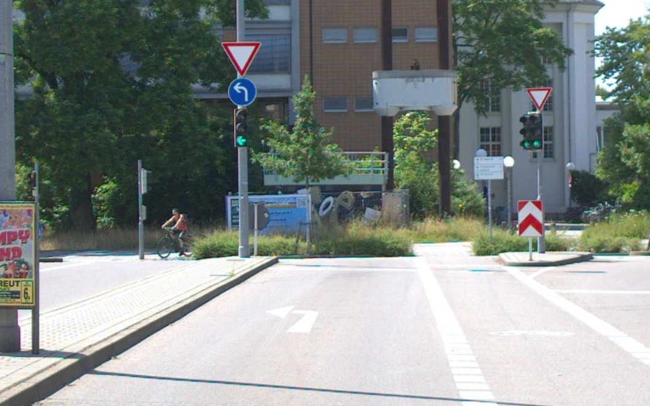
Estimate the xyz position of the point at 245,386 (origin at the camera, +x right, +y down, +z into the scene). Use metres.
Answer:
(-0.63, 1.44, 16.48)

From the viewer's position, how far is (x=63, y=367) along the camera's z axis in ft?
53.8

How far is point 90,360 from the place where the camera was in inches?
678

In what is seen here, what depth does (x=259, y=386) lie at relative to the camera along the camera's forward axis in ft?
54.2

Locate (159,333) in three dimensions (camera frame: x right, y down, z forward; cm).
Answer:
(-168, 131, 2118)

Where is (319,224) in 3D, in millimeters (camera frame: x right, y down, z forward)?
(-176, 740, 72293)

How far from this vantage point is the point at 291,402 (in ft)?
50.4

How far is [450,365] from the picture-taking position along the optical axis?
18758 mm

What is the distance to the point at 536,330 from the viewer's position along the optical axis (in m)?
23.3

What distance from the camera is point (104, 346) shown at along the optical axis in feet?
61.0

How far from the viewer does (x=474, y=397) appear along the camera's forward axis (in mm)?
15790

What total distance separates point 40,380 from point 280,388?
2.02 metres

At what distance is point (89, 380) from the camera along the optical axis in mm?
16486

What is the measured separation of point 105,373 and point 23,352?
2.53ft
